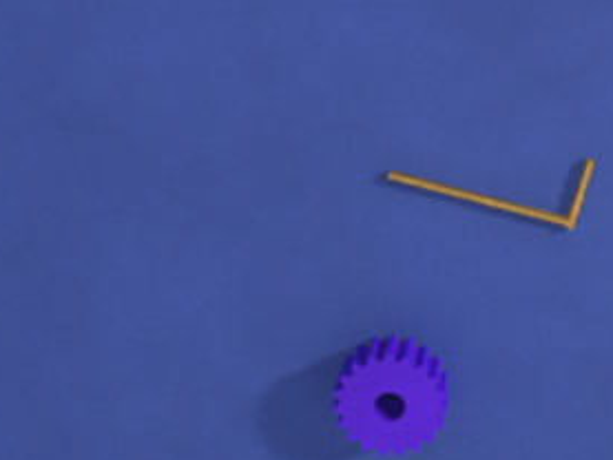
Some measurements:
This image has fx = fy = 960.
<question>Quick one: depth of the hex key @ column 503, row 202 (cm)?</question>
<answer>34.9cm.</answer>
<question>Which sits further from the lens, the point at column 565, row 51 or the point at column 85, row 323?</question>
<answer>The point at column 85, row 323.</answer>
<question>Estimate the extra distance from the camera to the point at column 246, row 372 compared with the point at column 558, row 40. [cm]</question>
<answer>5.8cm.</answer>
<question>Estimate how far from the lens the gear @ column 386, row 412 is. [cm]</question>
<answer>37.2cm.</answer>
